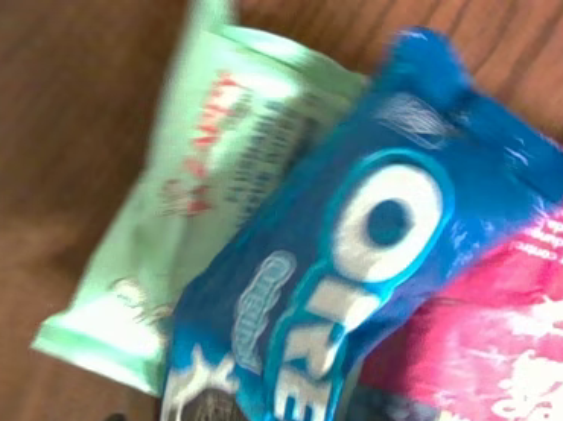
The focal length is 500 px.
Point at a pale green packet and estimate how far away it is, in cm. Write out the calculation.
Pixel: (257, 91)
Opposite edges: (119, 380), (282, 38)
Span in pixels = sqrt((282 - 119)^2 + (380 - 38)^2) = 379 px
Actual span: about 11.8 cm
Distance from the camera = focal length * actual span / span in pixels = 500 * 11.8 / 379 = 15.6 cm
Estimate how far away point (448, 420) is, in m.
0.13
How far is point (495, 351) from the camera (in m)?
0.13
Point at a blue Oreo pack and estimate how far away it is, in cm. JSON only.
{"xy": [434, 174], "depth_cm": 10.6}
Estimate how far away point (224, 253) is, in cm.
14.2
